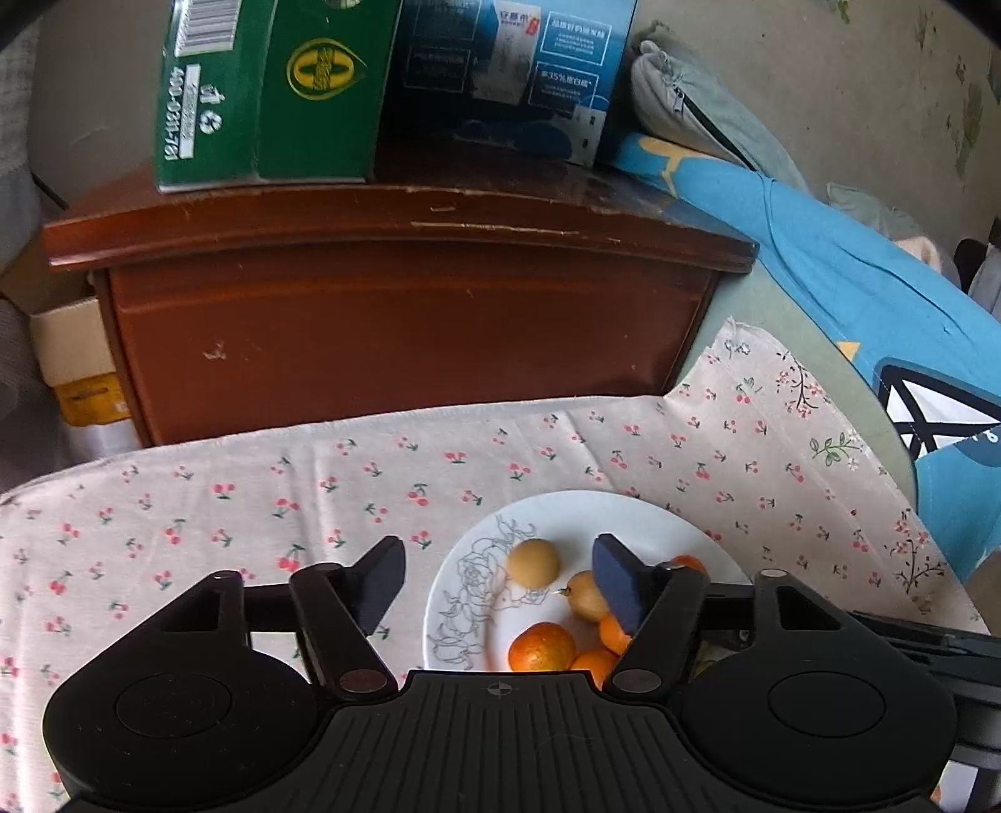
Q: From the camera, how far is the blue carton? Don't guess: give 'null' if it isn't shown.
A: 36.9 cm
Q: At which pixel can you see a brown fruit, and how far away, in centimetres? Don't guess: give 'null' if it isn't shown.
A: (533, 562), 23.6 cm
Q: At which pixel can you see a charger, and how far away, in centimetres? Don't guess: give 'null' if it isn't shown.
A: null
